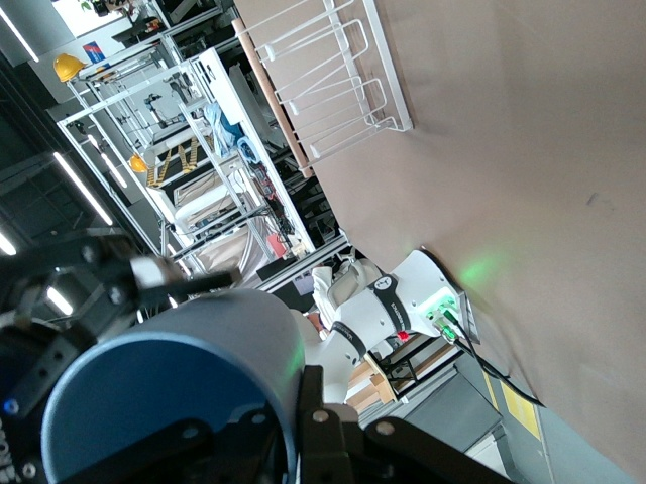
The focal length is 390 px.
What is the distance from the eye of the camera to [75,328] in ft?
0.696

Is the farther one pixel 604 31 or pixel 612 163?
pixel 612 163

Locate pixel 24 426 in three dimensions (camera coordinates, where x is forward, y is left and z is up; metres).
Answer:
(0.193, 0.150, -0.091)

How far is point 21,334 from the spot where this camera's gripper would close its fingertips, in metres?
0.164

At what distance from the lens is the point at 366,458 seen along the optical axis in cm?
10.7

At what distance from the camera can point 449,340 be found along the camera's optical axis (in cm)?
85.3

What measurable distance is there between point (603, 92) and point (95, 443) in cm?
42.1

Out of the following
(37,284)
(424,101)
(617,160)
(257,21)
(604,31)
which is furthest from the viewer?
(257,21)

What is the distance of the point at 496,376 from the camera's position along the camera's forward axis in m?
0.846

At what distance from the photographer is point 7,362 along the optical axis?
203 mm

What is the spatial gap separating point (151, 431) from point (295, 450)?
0.081m

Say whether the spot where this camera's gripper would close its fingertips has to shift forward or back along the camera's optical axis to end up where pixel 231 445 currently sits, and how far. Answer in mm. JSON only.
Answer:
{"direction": "back", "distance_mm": 61}

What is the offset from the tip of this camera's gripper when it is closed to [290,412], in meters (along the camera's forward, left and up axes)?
(-0.045, 0.000, 0.008)

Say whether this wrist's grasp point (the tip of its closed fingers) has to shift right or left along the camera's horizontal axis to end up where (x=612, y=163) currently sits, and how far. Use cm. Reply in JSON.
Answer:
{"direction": "right", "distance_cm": 27.5}

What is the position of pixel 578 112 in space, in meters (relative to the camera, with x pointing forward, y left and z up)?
(0.358, -0.235, 0.122)

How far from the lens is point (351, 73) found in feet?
2.353

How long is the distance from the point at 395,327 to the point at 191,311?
76.3 centimetres

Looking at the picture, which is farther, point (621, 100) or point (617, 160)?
point (617, 160)

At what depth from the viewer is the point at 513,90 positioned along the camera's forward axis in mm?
414

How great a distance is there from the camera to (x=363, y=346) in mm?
827

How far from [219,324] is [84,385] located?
0.051 metres

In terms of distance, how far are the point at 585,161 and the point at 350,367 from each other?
0.570m

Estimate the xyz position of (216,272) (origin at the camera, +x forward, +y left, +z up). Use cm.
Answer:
(21.8, 6.1, -1.6)

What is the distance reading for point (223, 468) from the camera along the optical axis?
0.289 feet

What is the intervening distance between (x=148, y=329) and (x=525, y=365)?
796 millimetres

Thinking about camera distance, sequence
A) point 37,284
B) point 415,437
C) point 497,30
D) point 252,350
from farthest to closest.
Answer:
point 497,30, point 37,284, point 252,350, point 415,437

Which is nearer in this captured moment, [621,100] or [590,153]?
[621,100]
